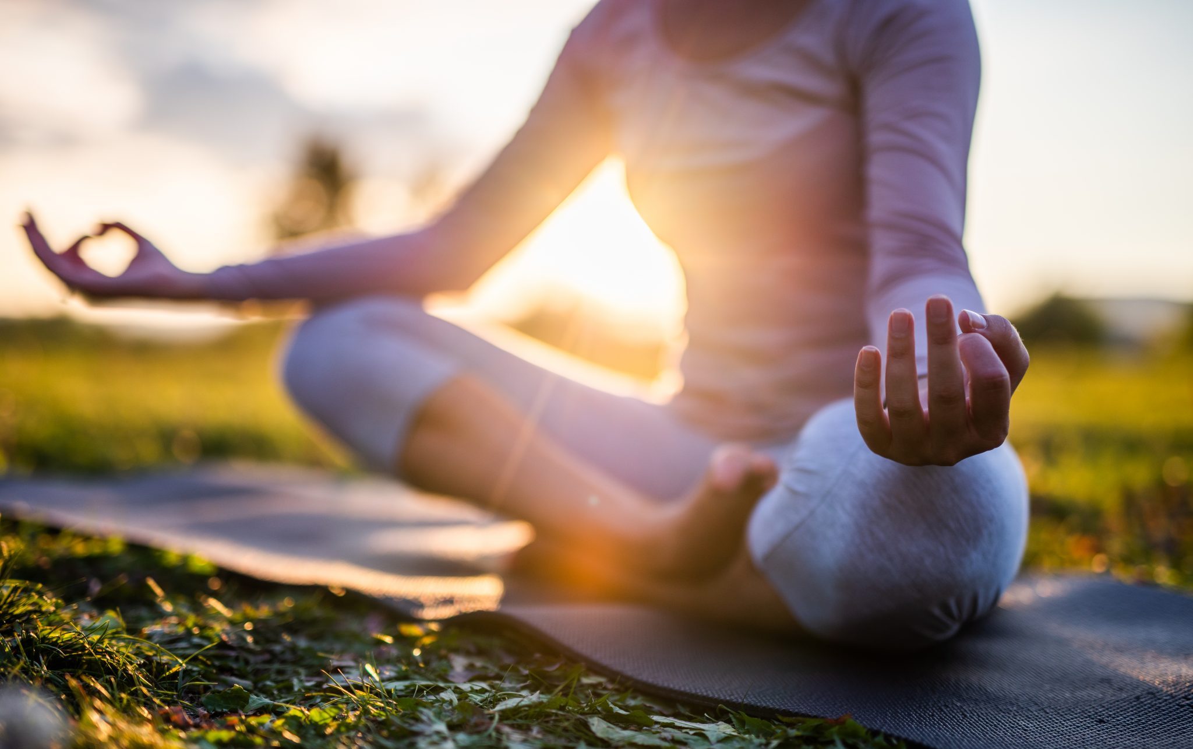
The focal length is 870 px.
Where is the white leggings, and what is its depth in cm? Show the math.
Position in the image: (797, 535)
Opposite edges: (296, 338), (1012, 577)
Apparent size = √((1012 - 296)² + (577 - 338)²) = 755 px
Physical size ≈ 68.0 cm
Depth = focal length · physical size / apparent size = 870 · 68.0 / 755 = 78.4 cm
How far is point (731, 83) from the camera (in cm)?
95.0
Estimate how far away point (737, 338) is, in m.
0.993
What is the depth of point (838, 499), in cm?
73.7
